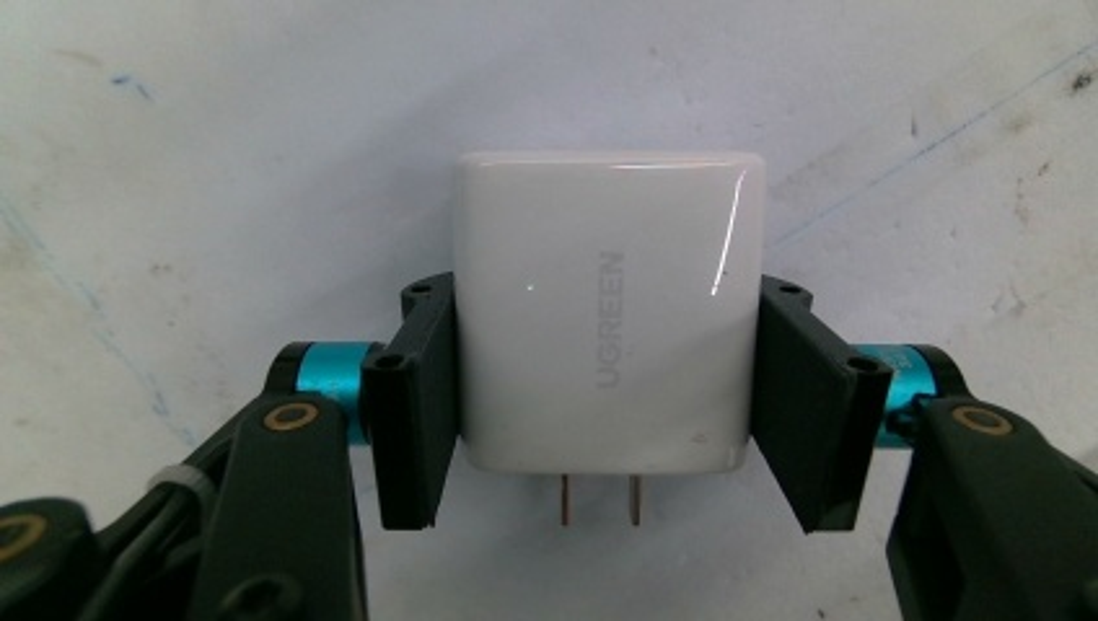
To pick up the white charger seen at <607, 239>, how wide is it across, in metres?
0.039 metres

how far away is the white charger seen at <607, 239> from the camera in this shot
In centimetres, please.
7.2 centimetres

